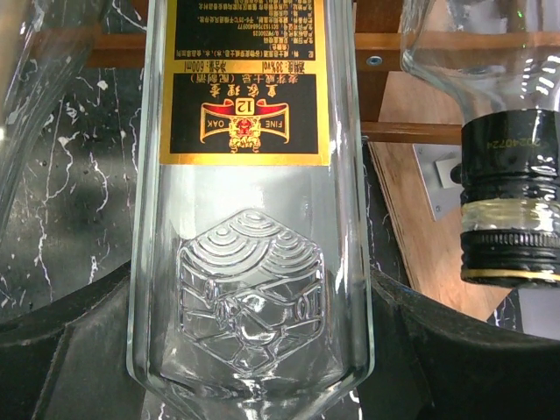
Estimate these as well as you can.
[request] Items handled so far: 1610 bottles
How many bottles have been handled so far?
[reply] 1610 bottles
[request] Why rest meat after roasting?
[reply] Resting helps the meat keep more of its juices when it is cut.
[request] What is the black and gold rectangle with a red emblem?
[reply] It is a label on a clear glass bottle, seen upside down.
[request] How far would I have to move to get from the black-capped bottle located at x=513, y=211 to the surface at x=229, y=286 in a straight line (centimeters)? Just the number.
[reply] 8.8
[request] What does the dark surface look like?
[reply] Black marble with white veins
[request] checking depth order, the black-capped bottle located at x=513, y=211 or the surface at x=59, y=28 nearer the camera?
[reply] black-capped bottle located at x=513, y=211
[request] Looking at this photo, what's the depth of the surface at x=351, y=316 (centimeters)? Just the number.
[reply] 10.3
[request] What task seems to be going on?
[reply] Handling glass liquor bottles
